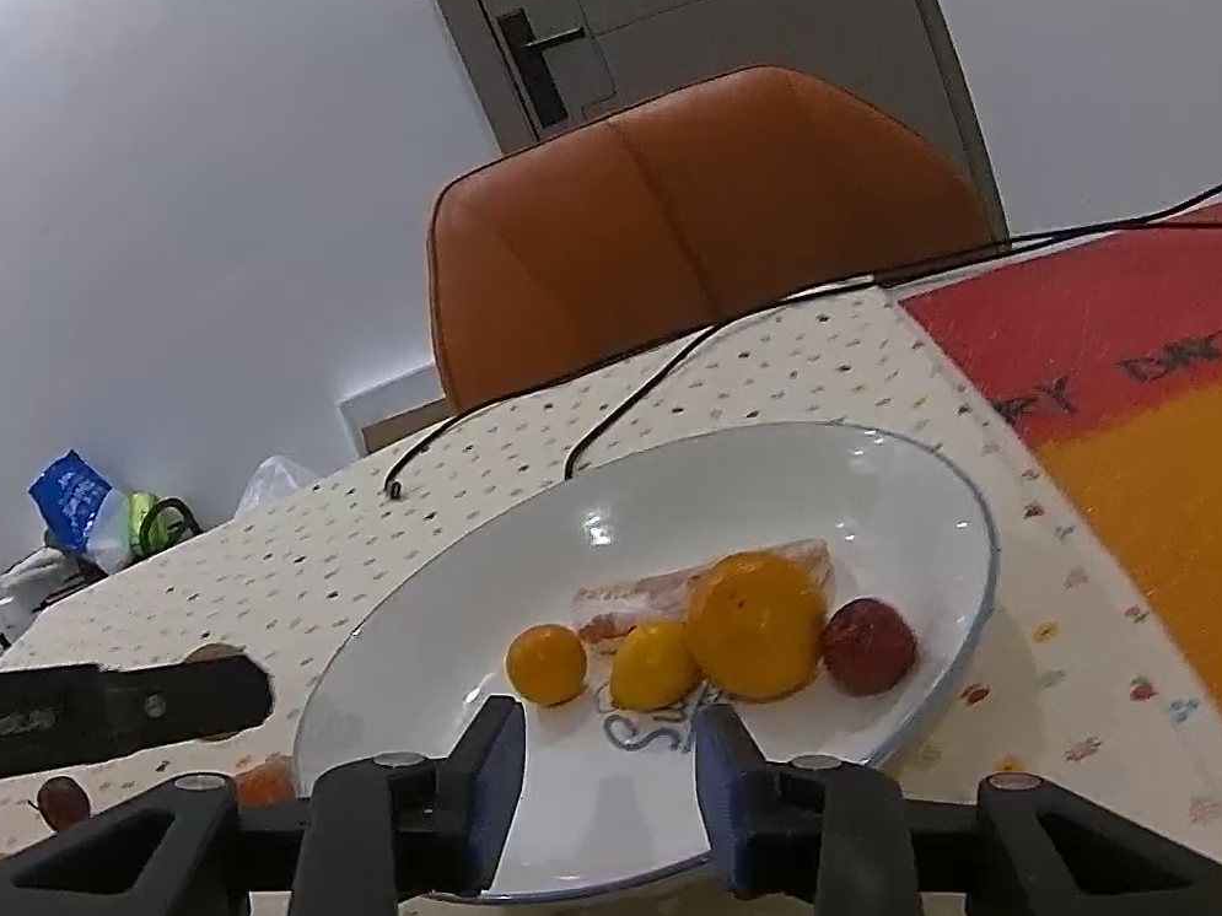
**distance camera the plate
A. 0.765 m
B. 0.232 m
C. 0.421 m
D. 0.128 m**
B.

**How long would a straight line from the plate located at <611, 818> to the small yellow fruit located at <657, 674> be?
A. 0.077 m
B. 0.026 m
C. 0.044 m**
C.

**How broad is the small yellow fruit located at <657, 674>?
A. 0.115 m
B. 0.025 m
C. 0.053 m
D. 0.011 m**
B.

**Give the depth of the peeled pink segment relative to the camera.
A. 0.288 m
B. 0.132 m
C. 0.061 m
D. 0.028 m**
A.

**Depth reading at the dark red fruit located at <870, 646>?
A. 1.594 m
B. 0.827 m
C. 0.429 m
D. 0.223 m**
D.

